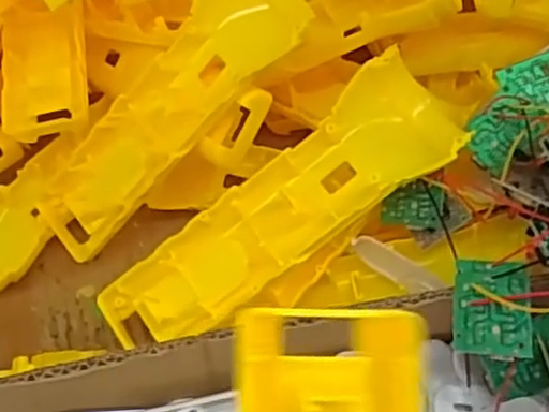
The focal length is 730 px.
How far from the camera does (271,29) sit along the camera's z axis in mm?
336

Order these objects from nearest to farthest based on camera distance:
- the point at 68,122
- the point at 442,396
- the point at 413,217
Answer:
the point at 442,396
the point at 413,217
the point at 68,122

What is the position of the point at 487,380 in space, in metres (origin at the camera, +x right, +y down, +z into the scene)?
(0.083, 0.068, 0.291)

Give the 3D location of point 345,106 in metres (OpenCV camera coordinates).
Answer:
(0.030, -0.041, 0.306)

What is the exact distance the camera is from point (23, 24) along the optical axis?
37.4 cm

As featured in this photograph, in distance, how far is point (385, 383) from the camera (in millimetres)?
181

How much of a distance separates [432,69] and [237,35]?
11.9 centimetres

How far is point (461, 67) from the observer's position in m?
0.392

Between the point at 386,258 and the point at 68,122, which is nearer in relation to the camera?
the point at 386,258

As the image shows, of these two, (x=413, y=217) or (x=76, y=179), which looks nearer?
(x=413, y=217)

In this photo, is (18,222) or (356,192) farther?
(18,222)

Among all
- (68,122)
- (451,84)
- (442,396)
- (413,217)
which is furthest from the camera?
(451,84)

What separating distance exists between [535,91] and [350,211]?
0.338ft

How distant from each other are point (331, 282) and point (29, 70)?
0.618 ft

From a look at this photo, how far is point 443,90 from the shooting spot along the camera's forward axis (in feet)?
1.349

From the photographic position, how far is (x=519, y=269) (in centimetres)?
27.3

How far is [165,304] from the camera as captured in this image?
308mm

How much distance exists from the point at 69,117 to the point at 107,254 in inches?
3.00

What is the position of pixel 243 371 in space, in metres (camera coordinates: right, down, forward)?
(-0.007, 0.038, 0.169)

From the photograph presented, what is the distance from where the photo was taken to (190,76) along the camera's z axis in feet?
1.127

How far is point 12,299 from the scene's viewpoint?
37.4cm

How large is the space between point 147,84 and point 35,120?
0.065 metres

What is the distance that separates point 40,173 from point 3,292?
0.217ft
